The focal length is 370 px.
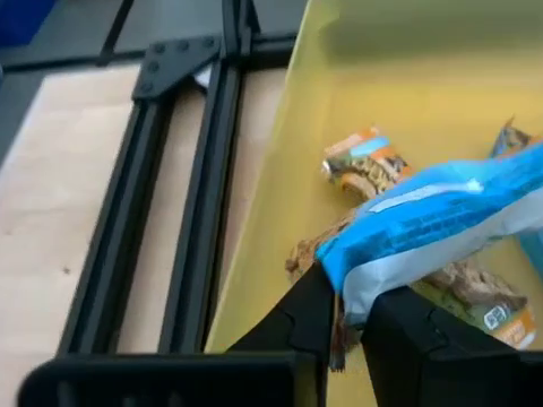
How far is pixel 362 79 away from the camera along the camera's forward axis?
24.7 cm

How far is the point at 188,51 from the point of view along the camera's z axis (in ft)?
0.944

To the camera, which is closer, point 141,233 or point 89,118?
point 141,233

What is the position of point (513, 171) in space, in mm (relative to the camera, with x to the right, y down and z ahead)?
(69, -9, 98)

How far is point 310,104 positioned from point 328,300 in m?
0.179

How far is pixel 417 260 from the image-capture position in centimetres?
8.6

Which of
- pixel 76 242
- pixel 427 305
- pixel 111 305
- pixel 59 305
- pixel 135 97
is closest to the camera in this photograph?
pixel 427 305

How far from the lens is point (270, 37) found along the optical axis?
0.264m

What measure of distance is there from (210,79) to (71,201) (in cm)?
12.7

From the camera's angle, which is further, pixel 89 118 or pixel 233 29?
pixel 89 118

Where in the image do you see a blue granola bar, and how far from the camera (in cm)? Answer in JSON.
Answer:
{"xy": [456, 211], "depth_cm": 9.1}

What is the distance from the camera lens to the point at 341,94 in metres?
0.249

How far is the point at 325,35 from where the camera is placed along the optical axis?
0.763 feet

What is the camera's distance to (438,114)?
0.742 ft

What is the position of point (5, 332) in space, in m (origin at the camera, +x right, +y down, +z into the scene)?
(-0.152, 0.075, 0.224)

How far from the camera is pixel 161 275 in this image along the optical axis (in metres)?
0.215

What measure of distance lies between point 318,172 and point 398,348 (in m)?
0.165

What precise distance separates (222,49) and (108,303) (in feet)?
0.615
